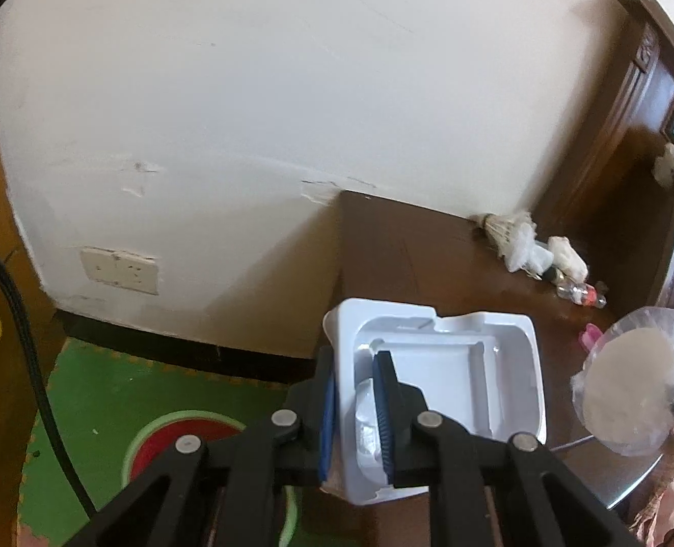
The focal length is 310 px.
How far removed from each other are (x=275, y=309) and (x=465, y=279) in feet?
1.106

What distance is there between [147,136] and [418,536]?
1.547ft

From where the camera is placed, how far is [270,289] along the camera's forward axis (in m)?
0.505

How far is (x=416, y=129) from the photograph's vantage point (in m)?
0.333

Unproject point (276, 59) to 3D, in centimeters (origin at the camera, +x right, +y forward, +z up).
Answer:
(-6.7, 27.3, 22.8)

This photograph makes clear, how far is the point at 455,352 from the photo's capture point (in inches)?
5.62

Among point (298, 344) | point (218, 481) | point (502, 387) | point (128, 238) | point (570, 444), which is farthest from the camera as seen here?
point (298, 344)

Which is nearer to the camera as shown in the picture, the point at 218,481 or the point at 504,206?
the point at 218,481

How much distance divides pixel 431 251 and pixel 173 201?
1.129 ft

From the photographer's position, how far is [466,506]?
0.044 meters

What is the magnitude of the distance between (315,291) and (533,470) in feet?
1.539

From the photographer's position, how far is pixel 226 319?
0.555 meters

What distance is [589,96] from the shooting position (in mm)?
271

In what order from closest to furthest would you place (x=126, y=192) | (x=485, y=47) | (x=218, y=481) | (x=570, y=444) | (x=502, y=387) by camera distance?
(x=218, y=481)
(x=502, y=387)
(x=570, y=444)
(x=485, y=47)
(x=126, y=192)

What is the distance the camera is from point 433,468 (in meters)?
0.062

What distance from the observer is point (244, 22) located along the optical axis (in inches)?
9.41

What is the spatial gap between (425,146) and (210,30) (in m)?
0.289

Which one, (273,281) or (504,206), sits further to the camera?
(273,281)

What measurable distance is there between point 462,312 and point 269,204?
0.894 ft

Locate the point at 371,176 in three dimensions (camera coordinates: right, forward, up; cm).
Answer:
(4.2, 37.6, 12.1)

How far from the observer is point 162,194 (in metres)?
0.376

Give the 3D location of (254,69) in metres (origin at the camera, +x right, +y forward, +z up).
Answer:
(-0.092, 0.279, 0.221)

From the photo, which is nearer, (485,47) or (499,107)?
(485,47)
